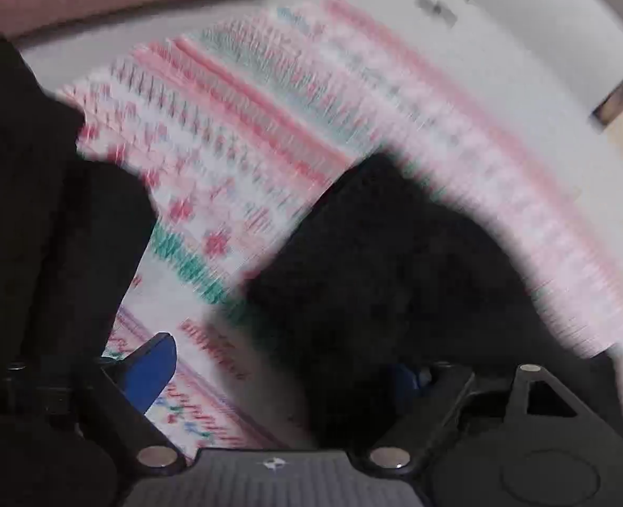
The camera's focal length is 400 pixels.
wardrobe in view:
No
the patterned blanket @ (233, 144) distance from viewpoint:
23 cm
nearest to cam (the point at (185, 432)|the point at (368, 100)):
The point at (185, 432)
